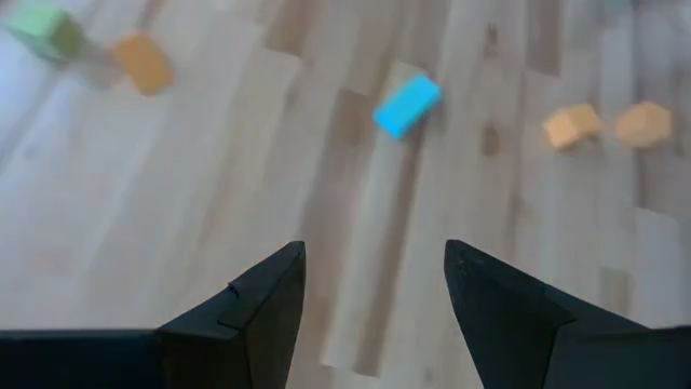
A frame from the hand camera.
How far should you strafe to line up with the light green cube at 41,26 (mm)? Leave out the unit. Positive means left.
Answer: 241
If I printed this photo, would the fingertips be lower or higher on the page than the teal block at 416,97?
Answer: lower
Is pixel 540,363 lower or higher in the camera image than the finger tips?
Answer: lower
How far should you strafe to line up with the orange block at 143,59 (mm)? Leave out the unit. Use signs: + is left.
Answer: 177
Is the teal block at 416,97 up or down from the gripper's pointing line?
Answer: up
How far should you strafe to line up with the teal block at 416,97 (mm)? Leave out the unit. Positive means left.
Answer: -50
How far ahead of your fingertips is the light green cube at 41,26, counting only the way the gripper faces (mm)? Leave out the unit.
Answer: 192
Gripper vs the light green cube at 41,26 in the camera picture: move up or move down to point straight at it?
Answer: up
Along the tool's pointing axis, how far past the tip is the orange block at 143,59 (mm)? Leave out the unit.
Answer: 205
